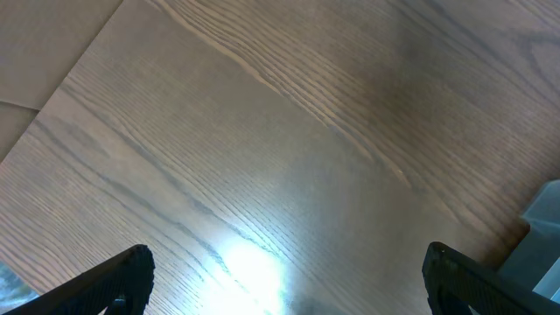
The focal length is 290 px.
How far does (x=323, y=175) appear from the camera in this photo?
0.392 m

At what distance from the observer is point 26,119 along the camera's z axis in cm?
43.2

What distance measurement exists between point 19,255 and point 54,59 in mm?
298

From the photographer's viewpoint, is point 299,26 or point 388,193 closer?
point 388,193

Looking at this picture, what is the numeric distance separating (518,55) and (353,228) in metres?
0.325

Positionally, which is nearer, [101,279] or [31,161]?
[101,279]

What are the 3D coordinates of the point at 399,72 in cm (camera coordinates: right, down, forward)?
(16.3, -12.0, 39.5)

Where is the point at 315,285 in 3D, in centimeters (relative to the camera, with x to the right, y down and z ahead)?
(4.4, 17.2, 38.2)

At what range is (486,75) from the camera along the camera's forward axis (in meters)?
0.384

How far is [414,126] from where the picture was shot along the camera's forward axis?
1.270 feet

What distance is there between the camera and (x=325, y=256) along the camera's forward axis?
0.384 meters

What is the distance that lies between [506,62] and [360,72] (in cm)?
19.6

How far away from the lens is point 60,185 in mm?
424

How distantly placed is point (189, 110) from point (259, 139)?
0.113 meters

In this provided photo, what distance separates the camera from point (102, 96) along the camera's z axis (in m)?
0.430

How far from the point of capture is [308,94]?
403mm

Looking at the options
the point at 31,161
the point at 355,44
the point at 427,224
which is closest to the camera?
the point at 427,224

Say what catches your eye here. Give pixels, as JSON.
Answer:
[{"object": "bin", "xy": [547, 236]}]
